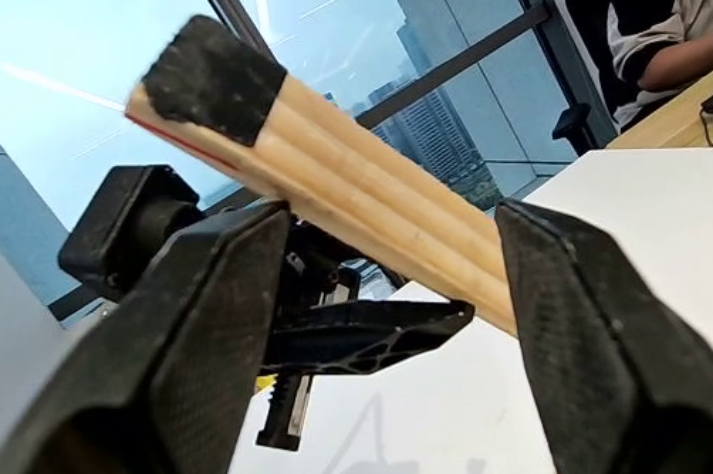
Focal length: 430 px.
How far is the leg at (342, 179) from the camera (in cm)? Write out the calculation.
Physical size ~ 2.9 cm
Edge pixels: (317, 224), (370, 134)
Size in the image = sqrt((370 - 317)**2 + (224 - 134)**2) = 104 px
Distance = focal length * physical size / size in the image = 430 * 2.9 / 104 = 12.0 cm
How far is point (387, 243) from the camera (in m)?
0.123
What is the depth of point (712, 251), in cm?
36.9
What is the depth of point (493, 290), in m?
0.138
